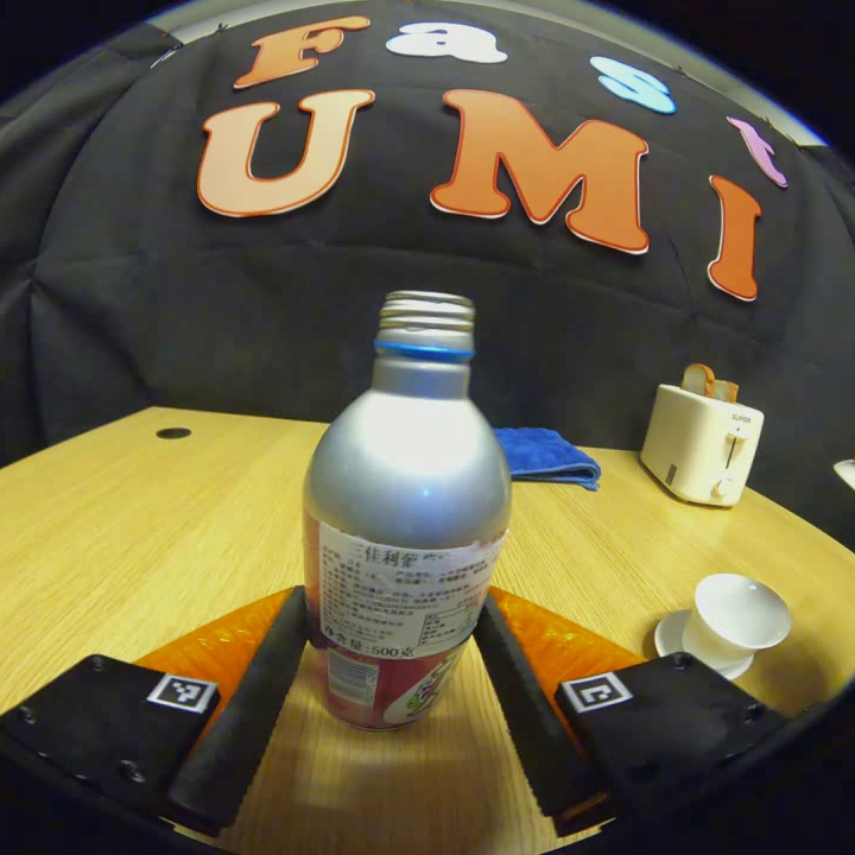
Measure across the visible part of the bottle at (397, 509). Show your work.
Physical span ≈ 5.6 cm
Opposite edges: (306, 506), (510, 514)
Span in pixels = √((510 − 306)² + (514 − 506)²) = 204 px
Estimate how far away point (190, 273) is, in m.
0.521
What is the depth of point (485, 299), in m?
0.531
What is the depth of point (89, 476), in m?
0.348
